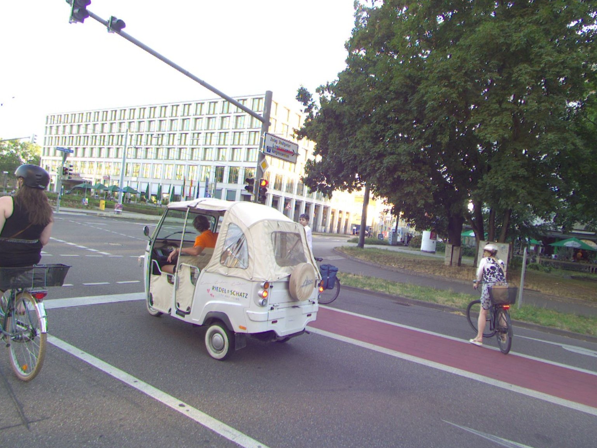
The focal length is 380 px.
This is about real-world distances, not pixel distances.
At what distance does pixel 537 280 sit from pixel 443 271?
12.6ft

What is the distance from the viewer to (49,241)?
3595mm

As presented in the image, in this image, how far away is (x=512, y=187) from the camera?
11823mm

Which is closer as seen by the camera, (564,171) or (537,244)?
(564,171)

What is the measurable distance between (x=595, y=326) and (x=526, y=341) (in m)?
3.39

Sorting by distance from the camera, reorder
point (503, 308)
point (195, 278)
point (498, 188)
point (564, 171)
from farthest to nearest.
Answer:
point (564, 171) > point (498, 188) > point (503, 308) > point (195, 278)

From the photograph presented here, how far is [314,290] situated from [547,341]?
226 inches

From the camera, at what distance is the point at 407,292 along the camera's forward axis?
35.6 feet

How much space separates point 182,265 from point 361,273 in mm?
11339

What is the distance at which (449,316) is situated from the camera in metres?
8.99

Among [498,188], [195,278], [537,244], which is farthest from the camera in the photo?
[537,244]

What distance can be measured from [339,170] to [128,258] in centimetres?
1007

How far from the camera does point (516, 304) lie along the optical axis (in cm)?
585

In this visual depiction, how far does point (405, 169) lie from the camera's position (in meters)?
13.7

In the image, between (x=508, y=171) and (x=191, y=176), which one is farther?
(x=191, y=176)

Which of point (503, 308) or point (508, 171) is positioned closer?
point (503, 308)

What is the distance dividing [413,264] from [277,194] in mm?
56754

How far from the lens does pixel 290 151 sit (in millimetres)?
15367

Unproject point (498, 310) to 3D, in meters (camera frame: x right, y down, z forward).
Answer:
(3.24, 1.35, 6.02)

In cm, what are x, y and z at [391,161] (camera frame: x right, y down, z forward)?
(325, -210, 1338)

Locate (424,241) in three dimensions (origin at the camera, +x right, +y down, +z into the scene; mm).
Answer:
(12162, 1659, 36226)

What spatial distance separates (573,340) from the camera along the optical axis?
789 centimetres

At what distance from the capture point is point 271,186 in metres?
72.4
